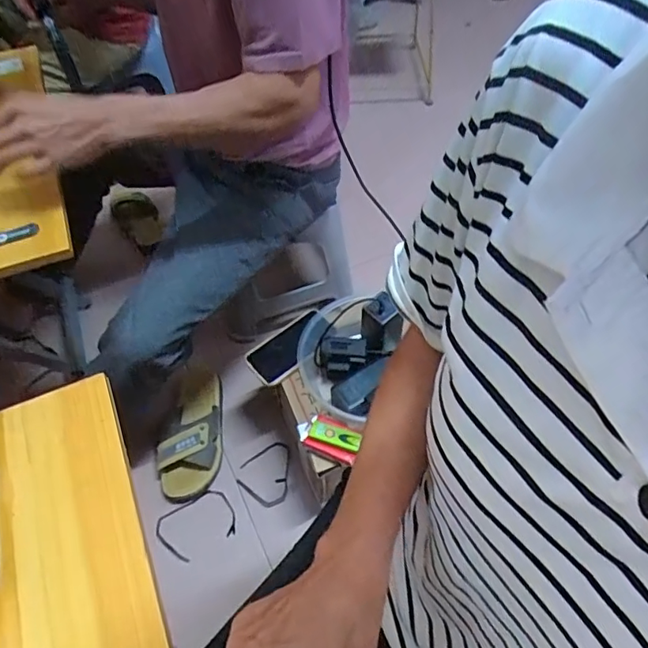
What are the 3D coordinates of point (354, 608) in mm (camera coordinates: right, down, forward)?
(16, 145, 256)

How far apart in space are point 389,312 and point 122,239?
2.559 ft

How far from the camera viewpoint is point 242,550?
0.851 meters

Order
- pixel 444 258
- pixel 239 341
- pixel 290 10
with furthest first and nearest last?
pixel 239 341 → pixel 290 10 → pixel 444 258

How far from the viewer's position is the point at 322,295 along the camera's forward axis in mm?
1138

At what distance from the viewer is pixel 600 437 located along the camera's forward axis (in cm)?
19.3

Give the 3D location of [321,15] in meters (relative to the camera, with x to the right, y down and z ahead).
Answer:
(-0.004, -0.397, 0.645)

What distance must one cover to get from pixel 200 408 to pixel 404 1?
1869 mm

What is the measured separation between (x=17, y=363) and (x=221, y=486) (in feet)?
1.498

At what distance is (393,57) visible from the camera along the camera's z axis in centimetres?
191.5

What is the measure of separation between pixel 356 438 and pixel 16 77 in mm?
873

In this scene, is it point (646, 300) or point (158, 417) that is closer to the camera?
point (646, 300)

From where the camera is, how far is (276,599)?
279 mm

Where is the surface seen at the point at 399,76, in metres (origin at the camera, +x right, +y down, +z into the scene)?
(0.291, -0.956, 1.935)

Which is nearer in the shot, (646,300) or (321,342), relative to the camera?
(646,300)

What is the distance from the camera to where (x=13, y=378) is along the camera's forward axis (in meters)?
0.972

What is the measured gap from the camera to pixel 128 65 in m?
1.370

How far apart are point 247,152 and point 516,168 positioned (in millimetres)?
560

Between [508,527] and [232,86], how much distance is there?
57.8 centimetres

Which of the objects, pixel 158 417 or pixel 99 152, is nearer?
pixel 99 152

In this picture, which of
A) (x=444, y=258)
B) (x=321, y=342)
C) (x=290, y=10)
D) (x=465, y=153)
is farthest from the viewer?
(x=321, y=342)

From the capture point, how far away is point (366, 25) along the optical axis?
1993 mm

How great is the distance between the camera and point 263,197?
80.7cm
